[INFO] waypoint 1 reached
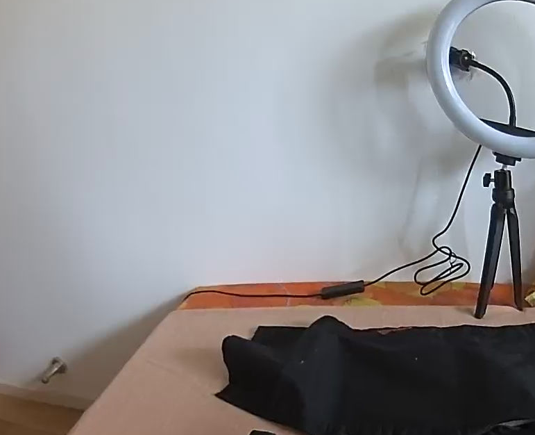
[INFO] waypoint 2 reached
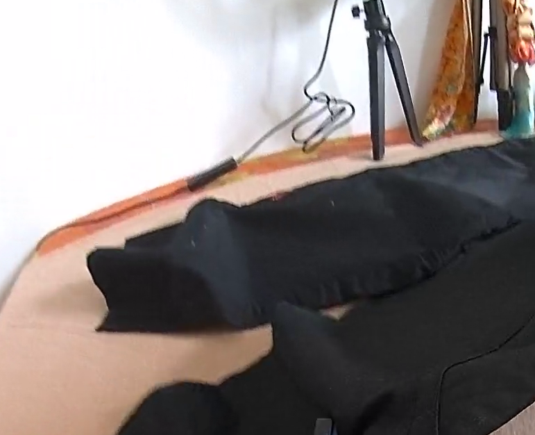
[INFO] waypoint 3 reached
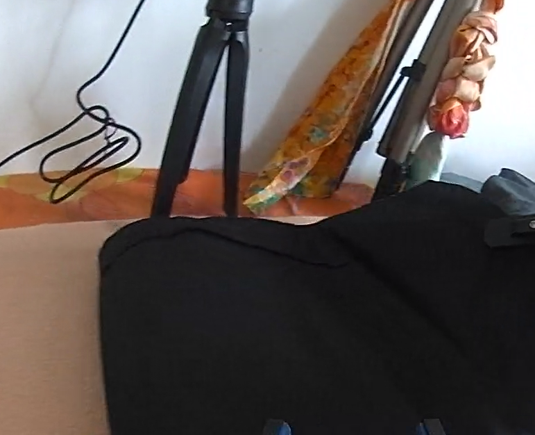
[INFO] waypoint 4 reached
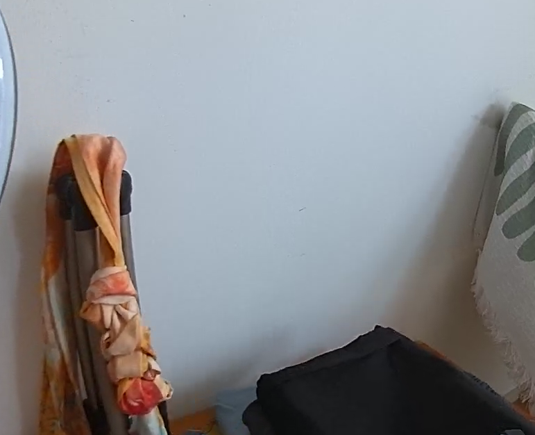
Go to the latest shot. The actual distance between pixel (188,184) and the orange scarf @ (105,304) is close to 0.154 m.
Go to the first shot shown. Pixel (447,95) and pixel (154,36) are 0.482 m apart.
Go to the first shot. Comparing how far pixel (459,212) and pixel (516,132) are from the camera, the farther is pixel (459,212).
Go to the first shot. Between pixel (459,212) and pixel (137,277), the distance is 0.605 m.
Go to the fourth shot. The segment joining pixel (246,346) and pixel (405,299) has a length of 0.267 m.
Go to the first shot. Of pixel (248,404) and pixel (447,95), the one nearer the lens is pixel (248,404).
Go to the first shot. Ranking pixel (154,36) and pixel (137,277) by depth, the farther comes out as pixel (137,277).
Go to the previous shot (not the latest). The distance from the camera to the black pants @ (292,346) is 0.205 m.
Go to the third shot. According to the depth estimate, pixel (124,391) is 0.187 m from the camera.
